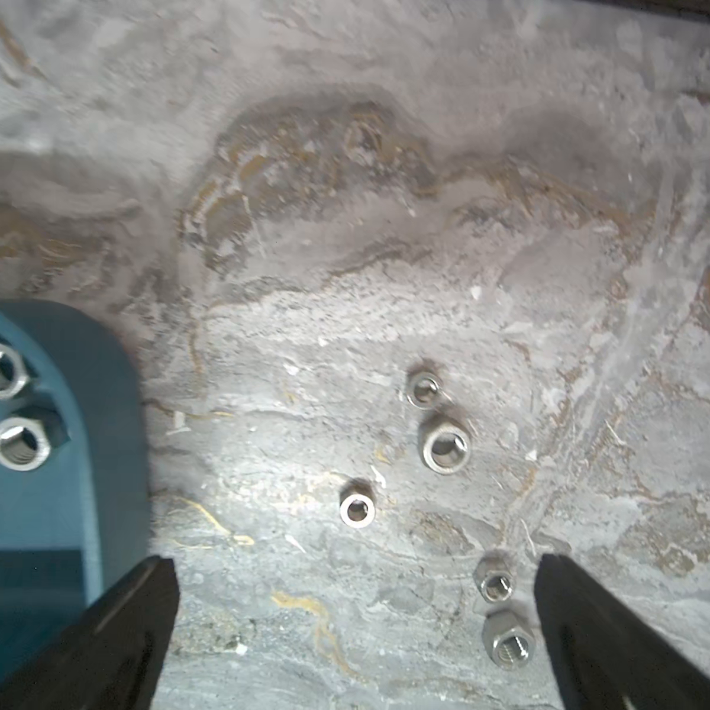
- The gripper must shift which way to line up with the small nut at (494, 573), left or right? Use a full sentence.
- In the photo, the small nut at (494, 573) is found to the right of the gripper.
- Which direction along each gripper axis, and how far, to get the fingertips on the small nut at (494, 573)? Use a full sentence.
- It's 0.069 m to the right, 0.102 m down and 0.075 m forward in the gripper's frame.
